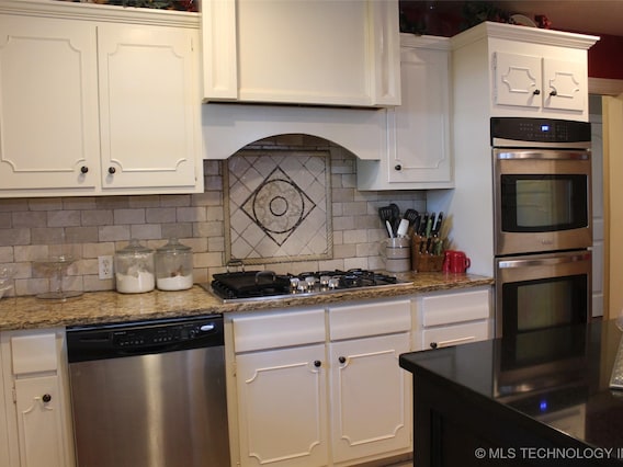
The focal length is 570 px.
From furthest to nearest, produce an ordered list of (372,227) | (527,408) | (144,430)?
(372,227) → (144,430) → (527,408)

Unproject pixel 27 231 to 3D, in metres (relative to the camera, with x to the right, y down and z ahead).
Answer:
(-1.33, -0.01, 2.72)

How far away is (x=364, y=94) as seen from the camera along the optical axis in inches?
112

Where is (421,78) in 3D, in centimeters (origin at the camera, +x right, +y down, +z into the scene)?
(60, -85, 312)

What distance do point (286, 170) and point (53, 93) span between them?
1209 mm

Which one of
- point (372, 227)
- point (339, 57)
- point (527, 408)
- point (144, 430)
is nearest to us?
point (527, 408)

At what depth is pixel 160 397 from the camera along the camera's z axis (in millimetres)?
2294

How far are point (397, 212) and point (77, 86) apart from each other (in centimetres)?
181

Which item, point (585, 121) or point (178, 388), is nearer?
point (178, 388)

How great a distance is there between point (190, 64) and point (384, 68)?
0.95 metres

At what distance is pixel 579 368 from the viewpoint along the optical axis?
1326 millimetres

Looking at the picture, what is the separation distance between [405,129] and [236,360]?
5.00ft

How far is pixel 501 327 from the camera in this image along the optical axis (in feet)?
9.65

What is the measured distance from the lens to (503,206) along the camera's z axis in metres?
2.94

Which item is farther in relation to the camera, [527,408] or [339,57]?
[339,57]

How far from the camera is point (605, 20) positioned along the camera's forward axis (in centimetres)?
374

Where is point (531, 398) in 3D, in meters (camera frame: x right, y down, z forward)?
(0.45, 0.34, 1.15)

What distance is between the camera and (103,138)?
8.31 feet

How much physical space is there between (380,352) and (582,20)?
8.80 ft

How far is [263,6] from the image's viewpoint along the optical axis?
266cm

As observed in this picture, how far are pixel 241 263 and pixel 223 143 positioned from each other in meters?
0.67

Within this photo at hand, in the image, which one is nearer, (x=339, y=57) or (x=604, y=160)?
(x=339, y=57)

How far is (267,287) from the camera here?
8.42 feet
